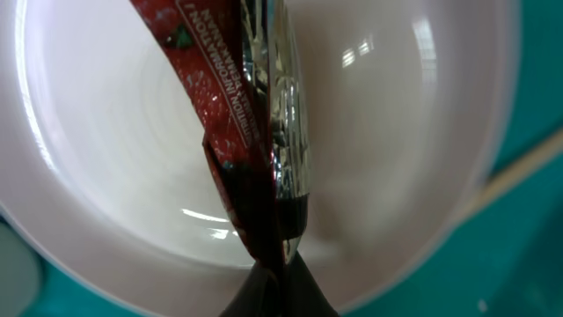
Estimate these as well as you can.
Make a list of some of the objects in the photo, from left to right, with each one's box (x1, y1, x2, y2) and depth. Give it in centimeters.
white round object: [0, 0, 517, 316]; 12.7 cm
wooden stick: [456, 128, 563, 222]; 11.3 cm

